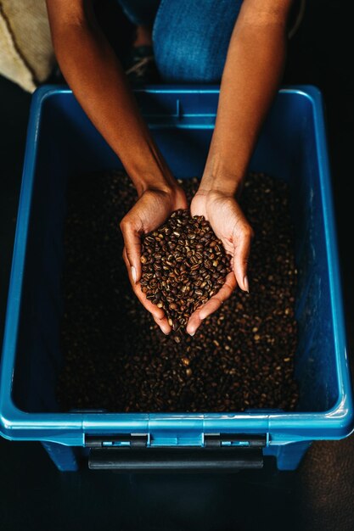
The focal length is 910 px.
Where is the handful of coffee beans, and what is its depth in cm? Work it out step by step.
Pixel: (182, 265)
Opposite edges: (173, 329), (188, 211)
Size in pixels = √((188 - 173)² + (329 - 211)²) = 119 px
Actual size ≈ 14.8 cm
Distance = focal length · actual size / size in pixels = 910 · 14.8 / 119 = 113.2 cm
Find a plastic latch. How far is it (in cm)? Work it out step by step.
Pixel: (117, 440)
Opposite edges: (85, 441), (148, 439)
Size in pixels = √((148 - 85)² + (441 - 439)²) = 63 px
Actual size ≈ 7.3 cm
Distance = focal length · actual size / size in pixels = 910 · 7.3 / 63 = 105.4 cm
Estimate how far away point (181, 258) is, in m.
1.136
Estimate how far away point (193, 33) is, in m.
1.326
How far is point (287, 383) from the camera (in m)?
1.230
